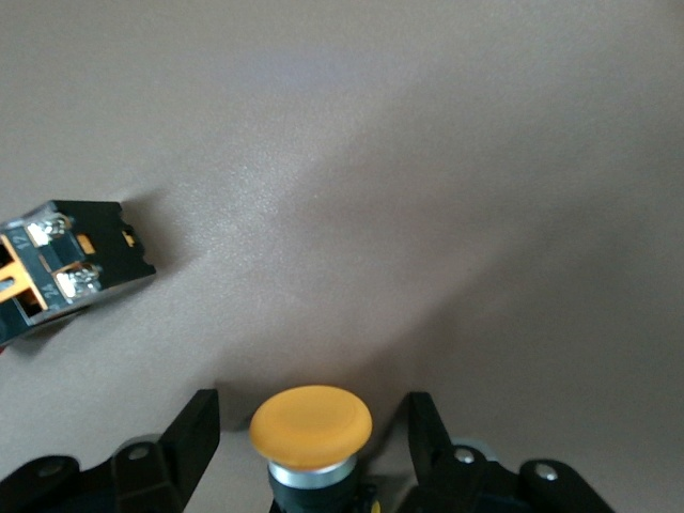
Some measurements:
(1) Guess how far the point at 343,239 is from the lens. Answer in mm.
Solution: Approximately 147 mm.
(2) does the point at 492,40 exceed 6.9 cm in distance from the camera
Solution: yes
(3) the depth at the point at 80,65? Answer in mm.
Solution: The point at 80,65 sits about 148 mm away.
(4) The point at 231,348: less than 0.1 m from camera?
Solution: no
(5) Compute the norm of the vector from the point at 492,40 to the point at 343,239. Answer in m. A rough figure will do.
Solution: They're about 0.08 m apart.
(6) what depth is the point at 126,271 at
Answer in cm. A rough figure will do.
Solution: Somewhere near 14 cm.
